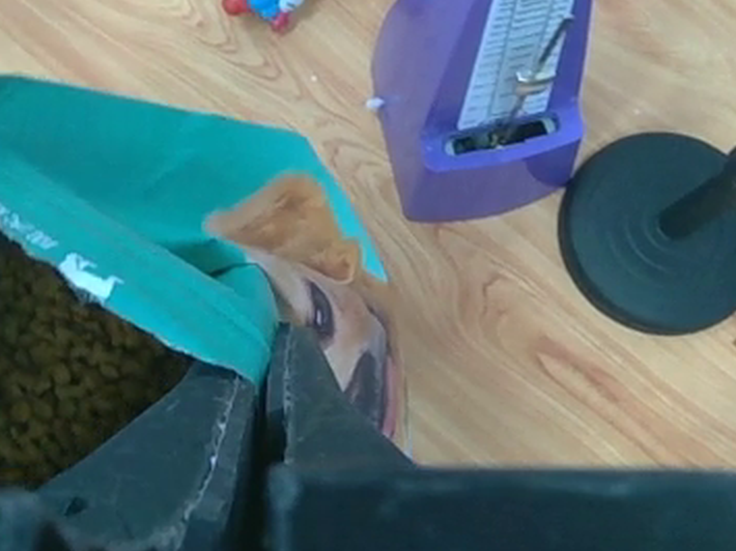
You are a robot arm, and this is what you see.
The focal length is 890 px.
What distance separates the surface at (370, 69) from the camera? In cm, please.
The surface at (370, 69) has a depth from the camera of 50.4 cm.

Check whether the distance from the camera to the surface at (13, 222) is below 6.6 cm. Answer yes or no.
No.

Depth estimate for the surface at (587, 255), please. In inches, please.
The surface at (587, 255) sits 18.6 in from the camera.

